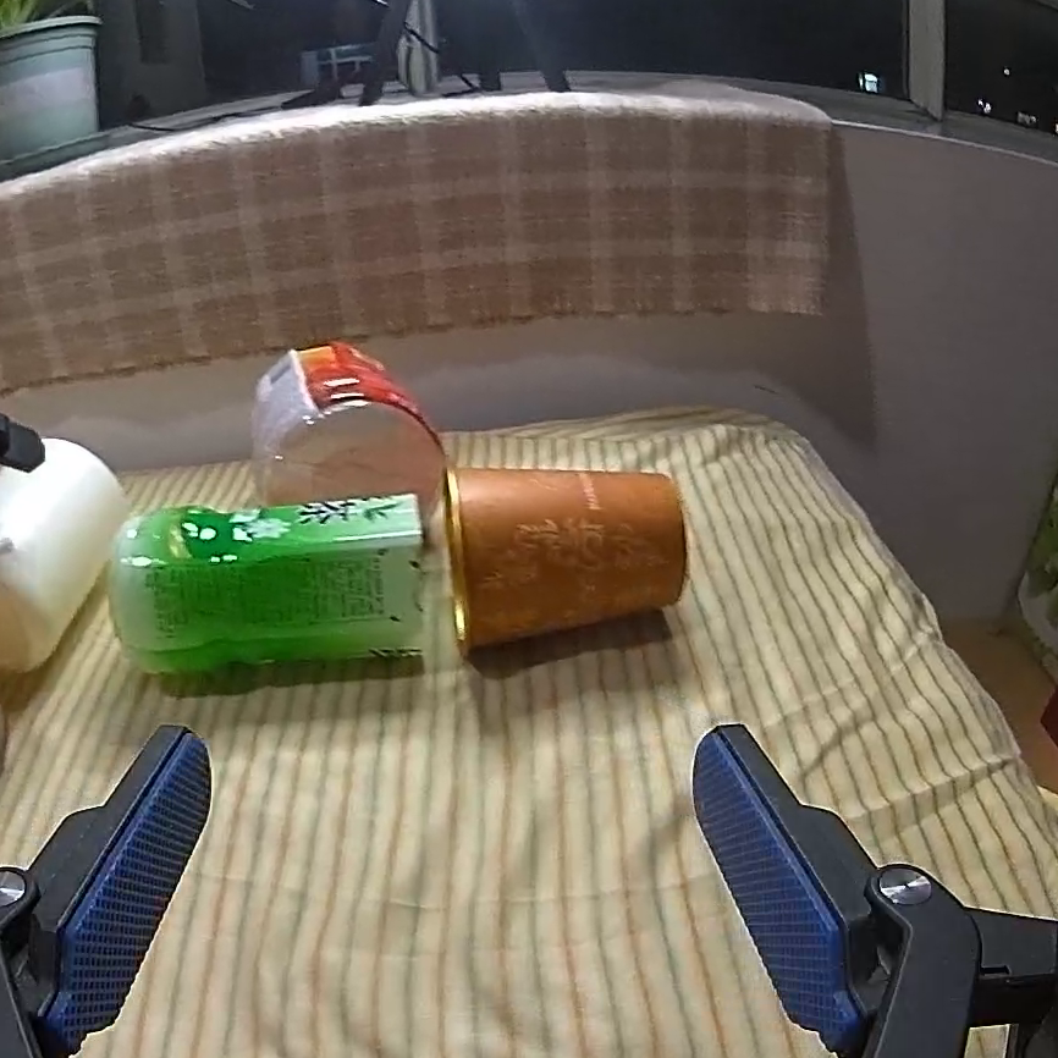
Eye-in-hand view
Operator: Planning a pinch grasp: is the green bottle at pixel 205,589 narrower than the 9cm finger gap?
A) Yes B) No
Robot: A
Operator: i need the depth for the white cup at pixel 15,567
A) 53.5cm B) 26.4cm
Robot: B
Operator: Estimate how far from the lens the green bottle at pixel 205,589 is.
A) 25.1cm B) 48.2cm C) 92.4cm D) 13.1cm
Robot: A
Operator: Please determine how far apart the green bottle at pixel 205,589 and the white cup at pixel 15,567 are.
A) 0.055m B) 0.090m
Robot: B
